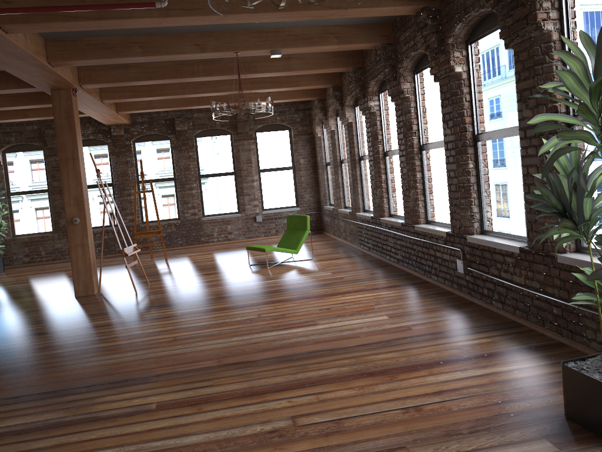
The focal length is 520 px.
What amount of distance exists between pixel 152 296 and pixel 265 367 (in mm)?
3622

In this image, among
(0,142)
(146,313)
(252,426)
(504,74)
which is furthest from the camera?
(0,142)

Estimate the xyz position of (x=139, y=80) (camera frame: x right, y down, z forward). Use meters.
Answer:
(-2.42, -1.82, 7.82)

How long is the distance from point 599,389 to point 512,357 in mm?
1226

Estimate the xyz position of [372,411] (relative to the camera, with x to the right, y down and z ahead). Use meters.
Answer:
(0.44, 1.29, 3.20)

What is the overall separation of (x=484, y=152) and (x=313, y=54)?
3.84m

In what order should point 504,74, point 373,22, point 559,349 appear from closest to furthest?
point 559,349 → point 504,74 → point 373,22

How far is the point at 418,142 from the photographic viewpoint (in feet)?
22.6

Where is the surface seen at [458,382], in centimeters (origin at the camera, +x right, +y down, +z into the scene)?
(106, 122, 350)

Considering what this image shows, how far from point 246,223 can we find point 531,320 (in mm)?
9151

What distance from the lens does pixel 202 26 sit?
631 centimetres

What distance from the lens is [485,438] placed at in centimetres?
278

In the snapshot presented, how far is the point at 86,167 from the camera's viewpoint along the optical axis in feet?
41.0

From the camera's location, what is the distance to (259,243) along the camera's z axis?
12.2 m

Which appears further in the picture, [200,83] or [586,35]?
[200,83]

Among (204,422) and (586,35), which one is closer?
(586,35)

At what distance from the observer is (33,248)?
1219 centimetres

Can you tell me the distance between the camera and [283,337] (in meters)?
4.86

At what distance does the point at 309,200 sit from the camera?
43.4 feet

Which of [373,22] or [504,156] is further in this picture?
[373,22]

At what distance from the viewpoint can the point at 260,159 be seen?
43.2 ft

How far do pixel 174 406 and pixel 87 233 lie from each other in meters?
4.90

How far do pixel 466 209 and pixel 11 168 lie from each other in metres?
10.9
